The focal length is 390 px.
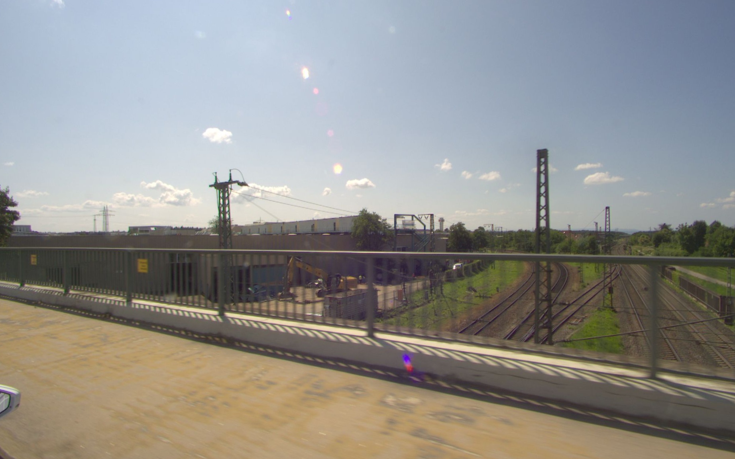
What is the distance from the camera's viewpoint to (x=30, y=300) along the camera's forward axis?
845cm

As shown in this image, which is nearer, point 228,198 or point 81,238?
point 228,198

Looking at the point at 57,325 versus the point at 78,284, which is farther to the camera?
the point at 78,284

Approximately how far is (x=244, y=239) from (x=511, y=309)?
154ft

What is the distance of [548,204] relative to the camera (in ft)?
51.1

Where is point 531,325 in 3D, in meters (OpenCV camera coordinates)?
(17.59, 9.89, 41.93)

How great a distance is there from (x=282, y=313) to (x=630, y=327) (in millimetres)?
38140

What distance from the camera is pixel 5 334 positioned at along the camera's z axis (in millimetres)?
5605

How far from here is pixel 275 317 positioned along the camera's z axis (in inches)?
1754

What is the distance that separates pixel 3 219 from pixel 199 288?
156 ft

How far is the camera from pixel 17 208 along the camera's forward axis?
41.9 metres

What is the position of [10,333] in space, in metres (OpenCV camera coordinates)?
(-5.18, 1.46, 5.63)

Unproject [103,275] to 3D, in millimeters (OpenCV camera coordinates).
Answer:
(-4922, 830, 7265)

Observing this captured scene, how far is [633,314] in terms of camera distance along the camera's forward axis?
47536 millimetres

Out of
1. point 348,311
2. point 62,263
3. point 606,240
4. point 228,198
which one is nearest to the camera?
point 62,263

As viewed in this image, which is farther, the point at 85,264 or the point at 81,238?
the point at 81,238

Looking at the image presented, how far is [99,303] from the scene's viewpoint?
22.9ft

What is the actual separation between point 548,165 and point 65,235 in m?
66.1

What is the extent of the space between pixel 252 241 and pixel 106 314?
67610mm

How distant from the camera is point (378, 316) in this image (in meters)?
44.1

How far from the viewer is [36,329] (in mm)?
5880

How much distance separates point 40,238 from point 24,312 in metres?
63.7

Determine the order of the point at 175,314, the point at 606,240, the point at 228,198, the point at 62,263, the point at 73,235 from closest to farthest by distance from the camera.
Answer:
the point at 175,314 < the point at 62,263 < the point at 228,198 < the point at 606,240 < the point at 73,235
